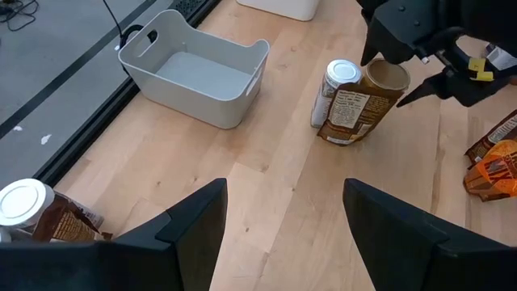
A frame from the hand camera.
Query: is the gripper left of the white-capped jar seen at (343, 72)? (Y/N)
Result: Y
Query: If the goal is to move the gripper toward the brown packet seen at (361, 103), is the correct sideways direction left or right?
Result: right
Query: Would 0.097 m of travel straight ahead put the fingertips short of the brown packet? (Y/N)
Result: Y
